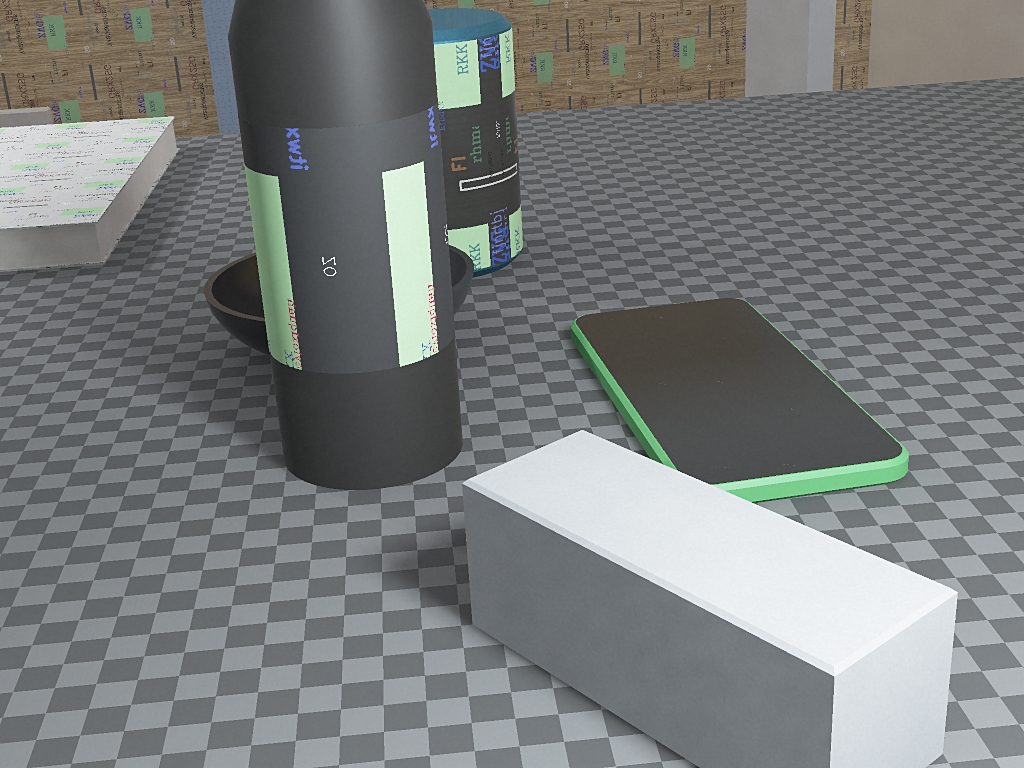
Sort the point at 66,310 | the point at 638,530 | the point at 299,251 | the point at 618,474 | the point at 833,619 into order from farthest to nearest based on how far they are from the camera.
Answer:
the point at 66,310, the point at 299,251, the point at 618,474, the point at 638,530, the point at 833,619

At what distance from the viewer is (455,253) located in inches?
21.69

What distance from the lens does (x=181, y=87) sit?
3.70 metres

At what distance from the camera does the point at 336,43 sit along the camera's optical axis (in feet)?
1.22

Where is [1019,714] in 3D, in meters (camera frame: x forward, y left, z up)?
(0.308, -0.116, -0.075)

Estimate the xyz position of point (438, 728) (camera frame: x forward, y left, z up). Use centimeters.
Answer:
(31.4, 1.7, -8.0)

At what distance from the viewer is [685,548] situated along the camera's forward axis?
0.30 metres

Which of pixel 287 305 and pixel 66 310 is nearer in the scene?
pixel 287 305

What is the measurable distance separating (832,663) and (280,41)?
0.739 feet

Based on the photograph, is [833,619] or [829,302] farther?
[829,302]

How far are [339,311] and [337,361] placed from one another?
16 millimetres

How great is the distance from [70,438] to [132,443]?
2.4 centimetres

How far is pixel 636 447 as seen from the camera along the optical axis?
17.45 inches

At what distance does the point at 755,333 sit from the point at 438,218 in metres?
0.15

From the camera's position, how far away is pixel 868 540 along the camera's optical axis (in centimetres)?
38.2

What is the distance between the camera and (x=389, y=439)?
1.378 feet

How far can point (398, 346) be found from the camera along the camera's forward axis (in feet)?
1.34
